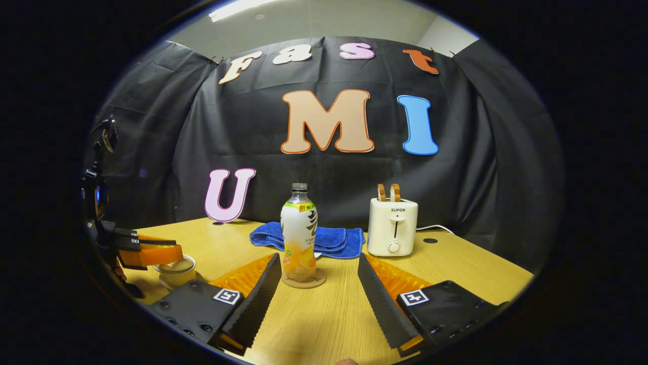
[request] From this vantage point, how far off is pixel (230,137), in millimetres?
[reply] 762 mm
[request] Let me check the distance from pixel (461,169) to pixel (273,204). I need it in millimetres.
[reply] 996 mm
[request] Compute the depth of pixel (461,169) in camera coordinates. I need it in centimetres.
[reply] 60.4 cm
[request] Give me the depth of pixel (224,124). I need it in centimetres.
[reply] 76.2 cm
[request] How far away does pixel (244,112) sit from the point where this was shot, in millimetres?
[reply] 714 mm
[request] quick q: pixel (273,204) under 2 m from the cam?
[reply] yes
